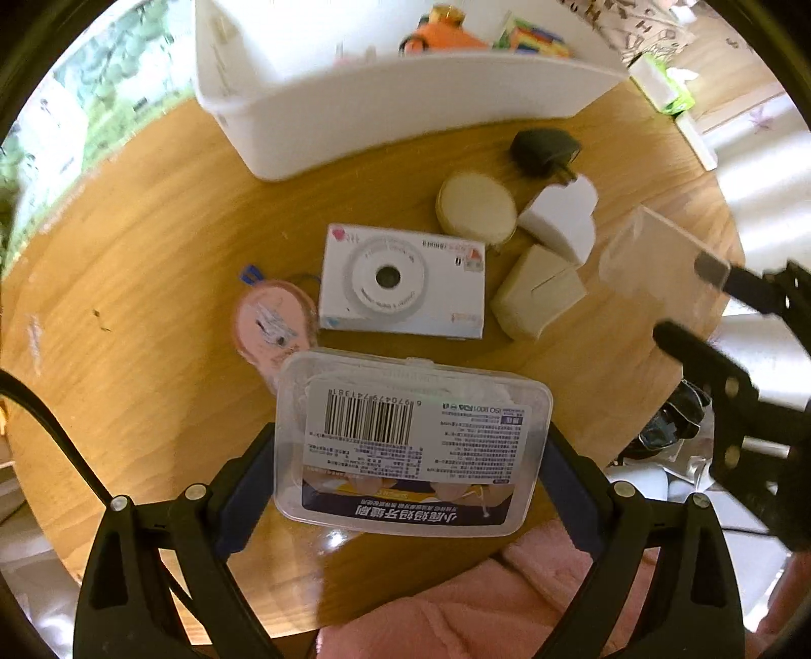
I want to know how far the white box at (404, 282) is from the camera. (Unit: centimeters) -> 15 cm.
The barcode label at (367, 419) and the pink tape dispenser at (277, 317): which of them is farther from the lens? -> The pink tape dispenser.
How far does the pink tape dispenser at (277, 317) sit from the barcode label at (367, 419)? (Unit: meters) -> 0.09 m.
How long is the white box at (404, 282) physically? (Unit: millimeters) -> 84 mm.
